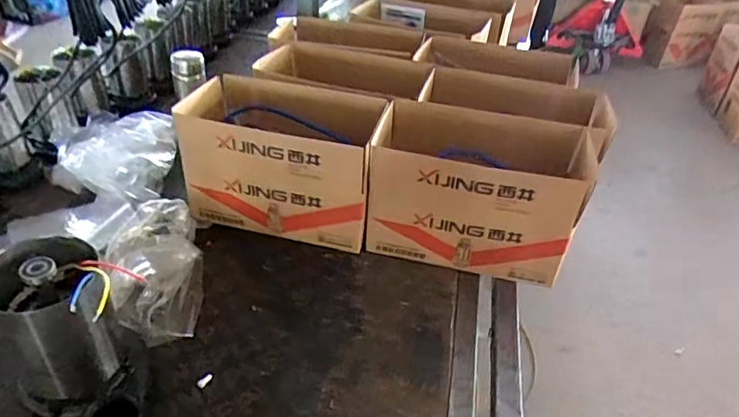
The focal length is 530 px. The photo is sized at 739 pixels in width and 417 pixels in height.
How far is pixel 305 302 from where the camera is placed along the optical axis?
2.782ft

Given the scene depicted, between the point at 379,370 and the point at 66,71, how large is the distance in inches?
34.25

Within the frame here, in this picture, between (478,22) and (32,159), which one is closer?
(32,159)

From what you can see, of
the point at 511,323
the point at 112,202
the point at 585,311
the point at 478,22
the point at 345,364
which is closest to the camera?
the point at 345,364

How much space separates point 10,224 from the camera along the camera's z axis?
0.935 m

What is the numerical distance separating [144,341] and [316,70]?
69.7cm

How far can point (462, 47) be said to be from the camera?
4.019 feet

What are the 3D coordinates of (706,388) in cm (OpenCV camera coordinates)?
(113.8, 60.9, 177.3)

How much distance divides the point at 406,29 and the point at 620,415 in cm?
138.8

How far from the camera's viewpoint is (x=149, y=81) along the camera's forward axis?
134.2cm

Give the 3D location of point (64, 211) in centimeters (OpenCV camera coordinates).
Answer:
(-54.3, 0.5, 95.7)

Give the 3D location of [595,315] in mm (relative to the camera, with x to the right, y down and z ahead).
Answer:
(848, 400, 1981)

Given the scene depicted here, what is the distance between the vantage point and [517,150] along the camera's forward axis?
97.4 centimetres

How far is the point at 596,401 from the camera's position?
172.5 cm

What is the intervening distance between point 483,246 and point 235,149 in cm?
43.4

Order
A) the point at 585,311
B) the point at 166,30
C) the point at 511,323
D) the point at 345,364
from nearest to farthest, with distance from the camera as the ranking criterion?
the point at 345,364 < the point at 511,323 < the point at 166,30 < the point at 585,311

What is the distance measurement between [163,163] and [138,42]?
15.58 inches

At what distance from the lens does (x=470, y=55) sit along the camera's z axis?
126.1 cm

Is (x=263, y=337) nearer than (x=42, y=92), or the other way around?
(x=263, y=337)

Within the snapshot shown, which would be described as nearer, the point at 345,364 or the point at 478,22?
the point at 345,364

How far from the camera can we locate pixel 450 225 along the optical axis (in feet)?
2.850

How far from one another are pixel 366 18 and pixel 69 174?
0.726m

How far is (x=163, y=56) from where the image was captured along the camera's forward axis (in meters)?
1.358
